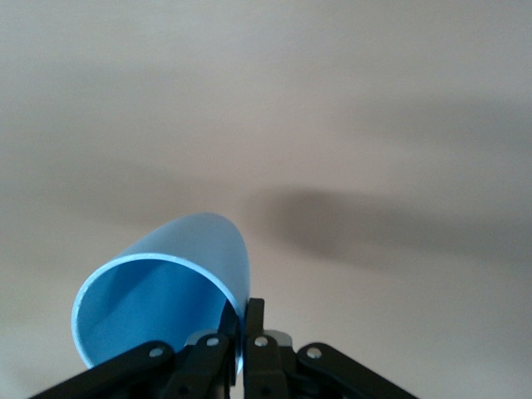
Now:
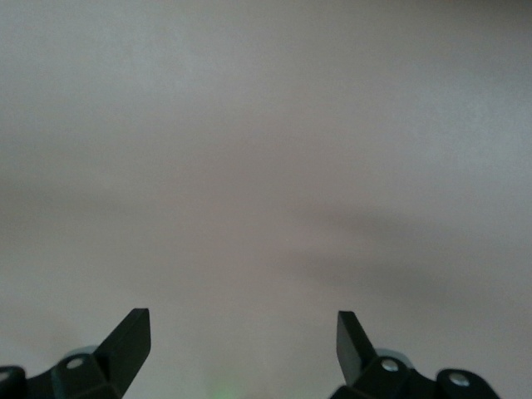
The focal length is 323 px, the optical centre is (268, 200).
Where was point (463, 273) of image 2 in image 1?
out of view
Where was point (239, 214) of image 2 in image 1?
[291, 300]
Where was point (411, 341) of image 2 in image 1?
out of view
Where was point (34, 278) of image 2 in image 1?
[58, 355]
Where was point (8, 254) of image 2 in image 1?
[25, 331]
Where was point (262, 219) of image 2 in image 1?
[326, 307]
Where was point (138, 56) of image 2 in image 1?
[98, 76]
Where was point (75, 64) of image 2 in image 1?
[19, 101]
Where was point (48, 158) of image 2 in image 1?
[29, 229]
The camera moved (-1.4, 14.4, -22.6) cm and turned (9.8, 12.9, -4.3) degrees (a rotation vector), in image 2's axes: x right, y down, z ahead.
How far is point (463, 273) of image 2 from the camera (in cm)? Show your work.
In image 1: out of view, so can't triangulate
Depth by eye ≈ 56.6 cm
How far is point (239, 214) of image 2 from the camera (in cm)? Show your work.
In image 1: (291, 300)
Lens distortion: small
With the camera's turn undone = (291, 300) rotated by (-9.8, -12.9, 4.3) degrees = (206, 365)
Parallax in y = 365 − 214 = 151 px
Pixels from centre = 365 − 200 = 165 px
Depth = (focal length × move down − pixels from centre × move ahead) ÷ parallax = (323 × 14.4 − 165 × (-22.6)) ÷ 151 = (4651.2 − (-3729)) ÷ 151 = 8380.2 ÷ 151 = 55.5 cm
